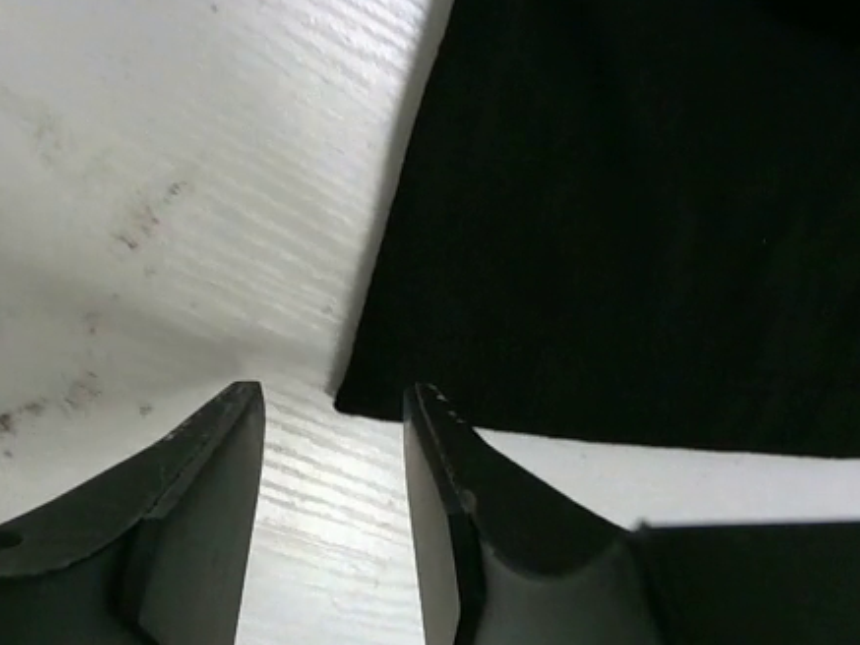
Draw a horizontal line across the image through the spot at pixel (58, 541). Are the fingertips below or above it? Above
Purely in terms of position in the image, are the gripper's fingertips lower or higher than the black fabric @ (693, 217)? Lower
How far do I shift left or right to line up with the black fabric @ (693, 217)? 0.086m to the right
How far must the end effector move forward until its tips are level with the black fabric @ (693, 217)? Approximately 0.052m
